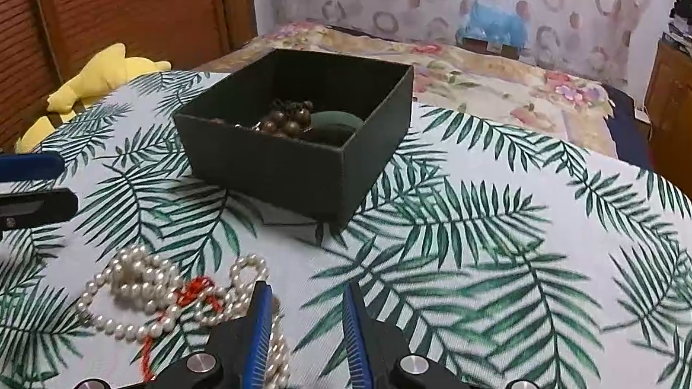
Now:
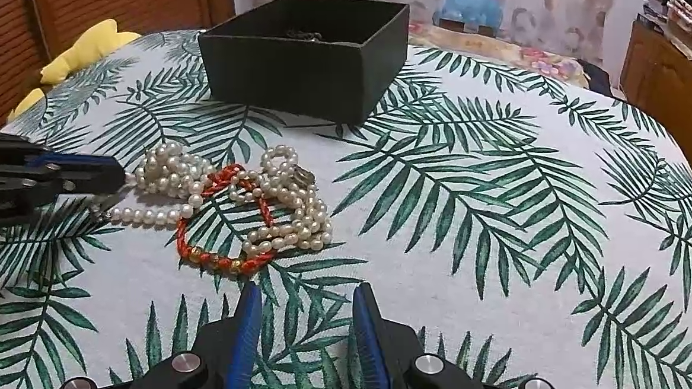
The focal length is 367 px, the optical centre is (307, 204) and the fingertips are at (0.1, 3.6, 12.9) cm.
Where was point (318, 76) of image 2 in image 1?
[296, 175]
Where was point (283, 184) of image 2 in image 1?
[248, 308]
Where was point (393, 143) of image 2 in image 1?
[376, 255]
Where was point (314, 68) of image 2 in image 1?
[292, 167]
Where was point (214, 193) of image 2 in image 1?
[181, 308]
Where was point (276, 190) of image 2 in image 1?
[239, 317]
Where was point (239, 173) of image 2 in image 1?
[207, 288]
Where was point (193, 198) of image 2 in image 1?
[160, 313]
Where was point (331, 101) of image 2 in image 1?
[310, 202]
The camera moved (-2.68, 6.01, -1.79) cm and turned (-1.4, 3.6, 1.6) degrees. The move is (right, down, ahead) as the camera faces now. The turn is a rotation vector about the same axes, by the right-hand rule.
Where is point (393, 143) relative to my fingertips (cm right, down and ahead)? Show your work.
In image 1: (376, 255)
Lens distortion: small
With the camera's turn undone = (376, 255) rotated by (1.4, -3.6, -1.6) degrees = (353, 244)
Parallax in y = 244 − 143 = 101 px
Pixels from centre = 244 − 204 = 40 px
Depth = (focal length × move down − pixels from centre × move ahead) ÷ parallax = (367 × 6.01 − 40 × (-1.79)) ÷ 101 = (2205.67 − (-71.6)) ÷ 101 = 2277.27 ÷ 101 = 22.5 cm
Right of the camera ≈ 5.5 cm
Down from the camera ≈ -3.8 cm
Offset = (right, down, depth) − fingertips = (5.5, -3.8, 22.5) − (0.1, 3.6, 12.9) = (5.4, -7.4, 9.6) cm
Between the fingers? no
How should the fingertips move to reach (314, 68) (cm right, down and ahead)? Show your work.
In image 1: (292, 167)
Lens distortion: too large to triangulate
Estimated depth ≈ 21.9 cm
Right of the camera ≈ 0.5 cm
Down from the camera ≈ -8.5 cm
Offset = (right, down, depth) − fingertips = (0.5, -8.5, 21.9) − (0.1, 3.6, 12.9) = (0.4, -12.1, 9.0) cm
Between the fingers? no
